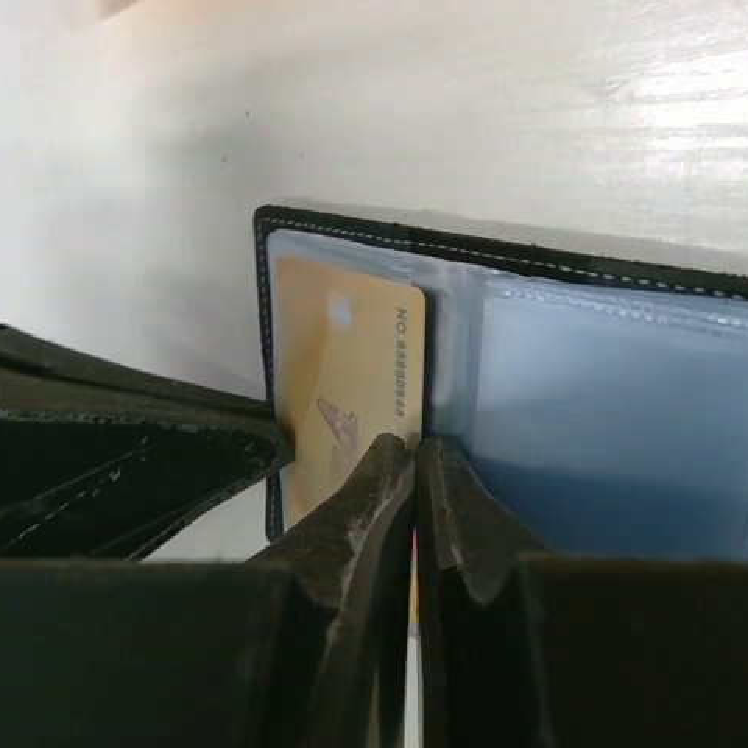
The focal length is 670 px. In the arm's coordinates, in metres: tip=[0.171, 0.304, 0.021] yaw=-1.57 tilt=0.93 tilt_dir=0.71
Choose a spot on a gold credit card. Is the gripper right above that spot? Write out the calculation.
Gold credit card: at (351, 315)
Going straight down, the gripper lands at: (419, 452)
Gap right in the image ≈ -0.024 m
Gap up in the image ≈ 0.028 m
Image right, in the arm's axes = (cos(yaw), sin(yaw)) = (cos(-1.57), sin(-1.57)) = (0.001, -1.000)
Image up, in the arm's axes = (-sin(yaw), cos(yaw)) = (1.000, 0.001)
Move = gap right · image right + gap up · image up = -0.024 · (0.001, -1.000) + 0.028 · (1.000, 0.001) = (0.028, 0.024) m
New position = tip + move = (0.171, 0.304) + (0.028, 0.024) = (0.199, 0.328) m
Distance to move = √(0.028² + 0.024²) = 0.037 m
Lined up (within 0.02 m)? 0.037 ≥ 0.02, so no
